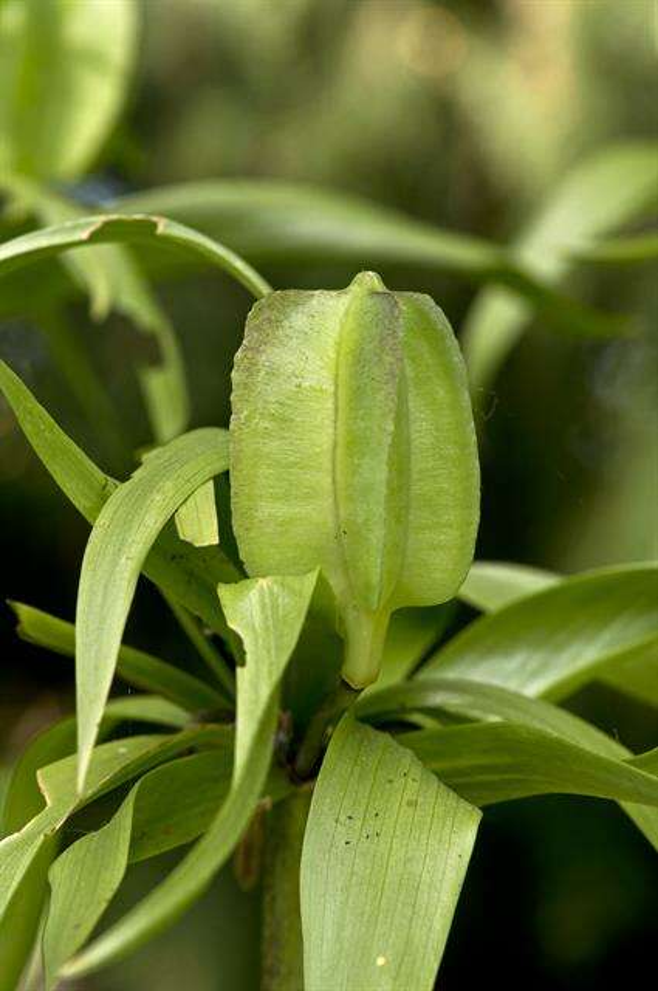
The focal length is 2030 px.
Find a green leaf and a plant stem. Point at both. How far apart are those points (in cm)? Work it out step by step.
Green leaf: pixel (350, 236), depth ~ 30.9 cm
Plant stem: pixel (322, 726), depth ~ 21.9 cm
Gap in the image plane ~ 6.4 cm
Depth gap = 30.9 - 21.9 = 9.0 cm
Total distance = sqrt(gap in the image plane**2 + depth gap**2) = sqrt(6.4**2 + 9.0**2) = 11.0 cm
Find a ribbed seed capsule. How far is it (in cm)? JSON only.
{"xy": [355, 452], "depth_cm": 19.5}
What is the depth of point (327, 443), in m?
0.20
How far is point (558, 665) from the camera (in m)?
0.25
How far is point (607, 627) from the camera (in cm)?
24.8
